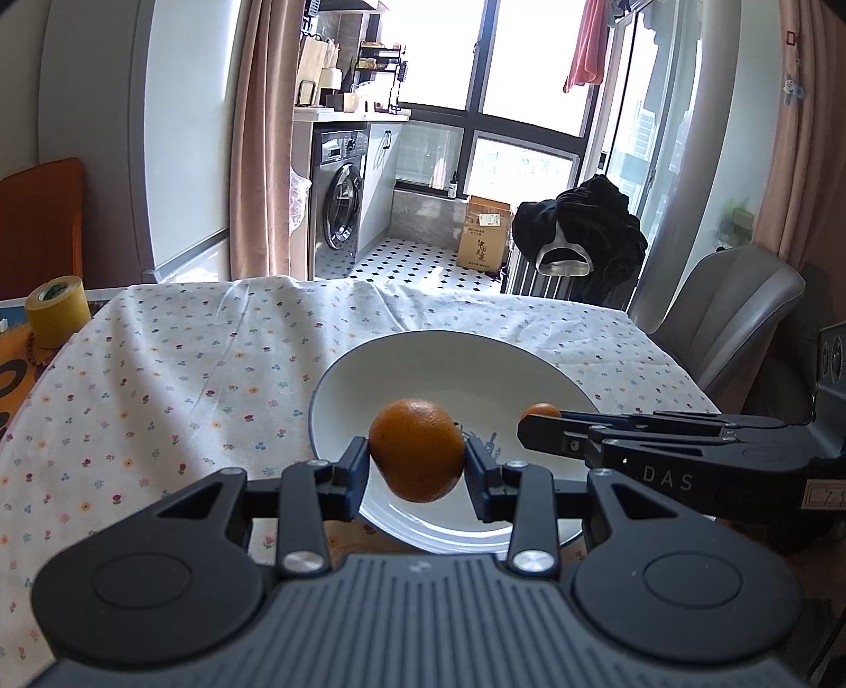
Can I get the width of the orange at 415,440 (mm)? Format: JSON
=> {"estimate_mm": 32}
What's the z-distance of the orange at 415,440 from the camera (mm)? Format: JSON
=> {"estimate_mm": 137}
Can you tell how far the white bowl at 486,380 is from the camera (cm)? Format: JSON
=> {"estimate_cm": 32.0}
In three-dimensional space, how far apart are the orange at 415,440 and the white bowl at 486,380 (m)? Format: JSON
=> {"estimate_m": 0.192}
